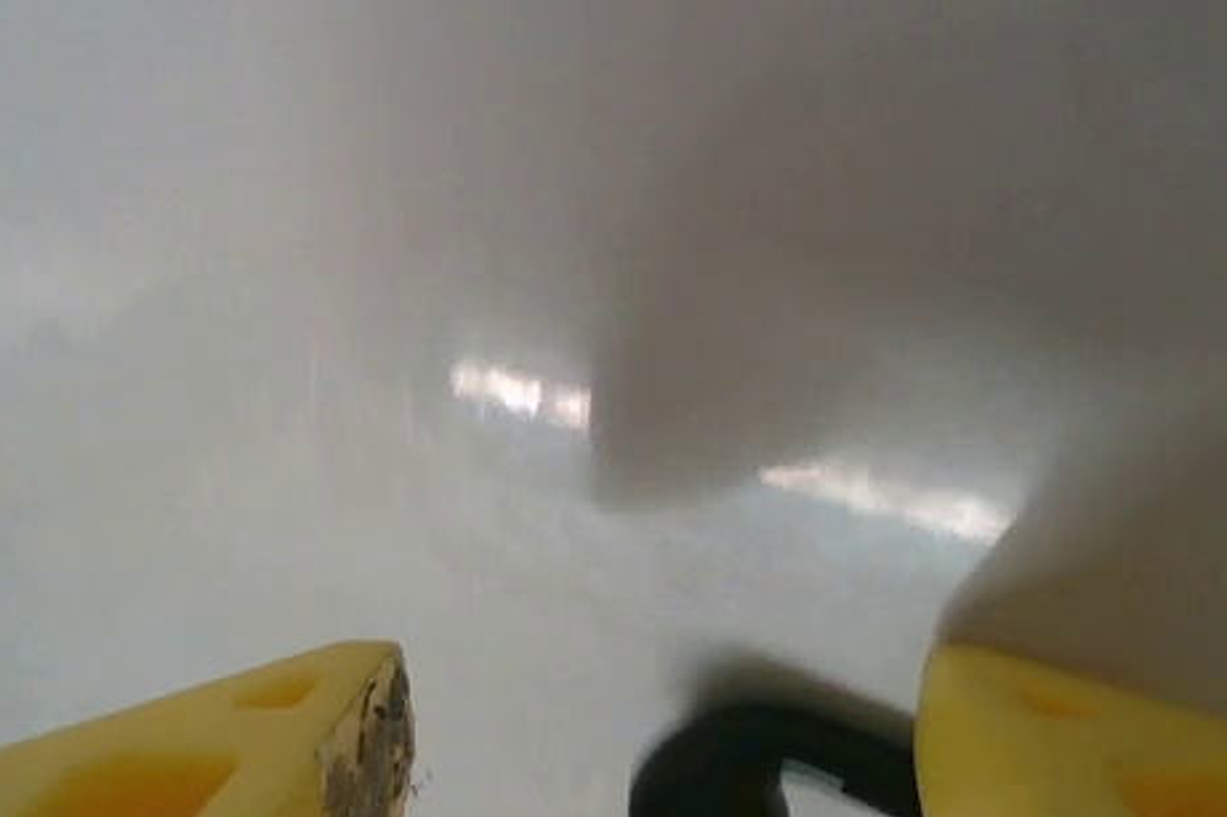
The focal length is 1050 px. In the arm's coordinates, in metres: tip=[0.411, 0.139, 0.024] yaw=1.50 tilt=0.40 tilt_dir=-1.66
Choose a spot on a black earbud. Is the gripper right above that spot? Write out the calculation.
Black earbud: at (722, 799)
Where the gripper would land: (701, 624)
Offset right in the picture ≈ 0.006 m
Offset up in the picture ≈ -0.014 m
Picture right, in the arm's axes = (cos(yaw), sin(yaw)) = (cos(1.50), sin(1.50)) = (0.071, 0.997)
Picture up, in the arm's axes = (-sin(yaw), cos(yaw)) = (-0.997, 0.071)
Move = offset right × picture right + offset up × picture up = 0.006 × (0.071, 0.997) + (-0.014) × (-0.997, 0.071) = (0.014, 0.005) m
Target = tip + move = (0.411, 0.139) + (0.014, 0.005) = (0.425, 0.144) m
Distance to move = √(0.014² + 0.005²) = 0.015 m
Lined up (within 0.02 m)? 0.015 < 0.02, so yes
